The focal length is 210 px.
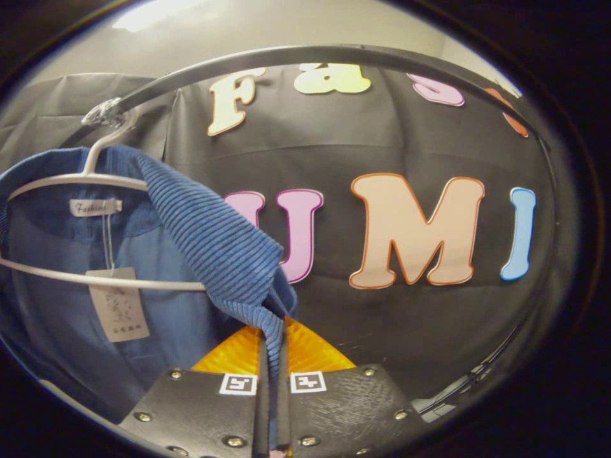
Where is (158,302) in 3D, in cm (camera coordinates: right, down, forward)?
(-10.9, 6.4, 11.4)

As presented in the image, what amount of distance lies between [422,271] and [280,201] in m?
0.400

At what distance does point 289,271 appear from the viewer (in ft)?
1.710

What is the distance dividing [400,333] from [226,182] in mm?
694

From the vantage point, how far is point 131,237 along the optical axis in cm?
11.1

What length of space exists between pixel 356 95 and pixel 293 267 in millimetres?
570

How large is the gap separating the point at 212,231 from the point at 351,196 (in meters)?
0.390

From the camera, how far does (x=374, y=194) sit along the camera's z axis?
417mm

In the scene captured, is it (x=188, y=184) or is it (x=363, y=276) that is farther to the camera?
(x=363, y=276)

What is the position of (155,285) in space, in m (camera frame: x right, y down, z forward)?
(-0.101, 0.044, 0.107)

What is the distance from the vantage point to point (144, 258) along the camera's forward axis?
0.370 feet

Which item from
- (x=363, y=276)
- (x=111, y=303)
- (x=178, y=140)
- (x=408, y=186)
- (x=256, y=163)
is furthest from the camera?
(x=178, y=140)

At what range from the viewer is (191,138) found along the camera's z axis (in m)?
0.590

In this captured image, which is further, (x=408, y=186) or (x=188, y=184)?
(x=408, y=186)

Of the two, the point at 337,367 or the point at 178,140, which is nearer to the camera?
the point at 337,367

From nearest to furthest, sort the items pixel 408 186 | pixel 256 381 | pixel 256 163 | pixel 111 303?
1. pixel 256 381
2. pixel 111 303
3. pixel 408 186
4. pixel 256 163

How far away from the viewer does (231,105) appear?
0.548 meters

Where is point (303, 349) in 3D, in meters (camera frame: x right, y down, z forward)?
(0.002, 0.071, 0.090)

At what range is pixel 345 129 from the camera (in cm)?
44.5

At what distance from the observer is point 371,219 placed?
43.1 centimetres

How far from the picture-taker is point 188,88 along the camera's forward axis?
619 mm

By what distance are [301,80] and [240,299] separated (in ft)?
2.289

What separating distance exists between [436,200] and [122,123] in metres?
0.539
